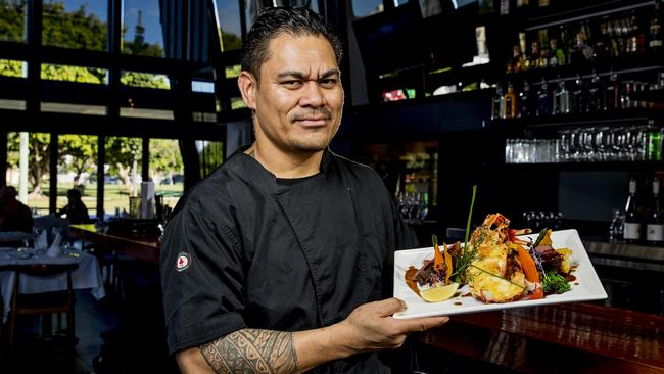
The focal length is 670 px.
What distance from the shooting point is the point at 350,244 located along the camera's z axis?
5.24ft

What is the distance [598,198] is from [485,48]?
1.58 meters

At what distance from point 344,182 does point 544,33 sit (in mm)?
3967

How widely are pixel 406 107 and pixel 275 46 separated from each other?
572cm

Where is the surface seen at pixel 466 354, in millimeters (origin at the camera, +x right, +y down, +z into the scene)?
(409, 509, 2053)

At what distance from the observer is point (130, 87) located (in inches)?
428

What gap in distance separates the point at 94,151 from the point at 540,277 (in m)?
10.3

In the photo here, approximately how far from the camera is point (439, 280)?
59.2 inches

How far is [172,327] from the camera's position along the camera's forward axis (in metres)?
1.39

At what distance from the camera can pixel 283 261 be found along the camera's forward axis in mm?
1514

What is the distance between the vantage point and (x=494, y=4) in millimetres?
5484

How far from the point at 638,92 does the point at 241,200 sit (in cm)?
330

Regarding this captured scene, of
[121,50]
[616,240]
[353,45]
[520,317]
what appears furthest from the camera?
[121,50]

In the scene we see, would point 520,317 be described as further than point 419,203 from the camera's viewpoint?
No

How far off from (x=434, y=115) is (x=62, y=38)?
261 inches

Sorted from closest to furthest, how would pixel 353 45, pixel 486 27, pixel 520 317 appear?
1. pixel 520 317
2. pixel 486 27
3. pixel 353 45

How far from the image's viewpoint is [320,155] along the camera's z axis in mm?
1656

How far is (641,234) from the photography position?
4355mm

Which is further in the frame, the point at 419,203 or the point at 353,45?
the point at 353,45

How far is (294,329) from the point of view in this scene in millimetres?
1495

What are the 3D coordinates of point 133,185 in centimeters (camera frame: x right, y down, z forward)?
(-338, -3, 1145)

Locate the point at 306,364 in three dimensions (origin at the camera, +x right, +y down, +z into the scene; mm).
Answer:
(-51, 361, 1372)

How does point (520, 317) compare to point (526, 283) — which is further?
point (520, 317)
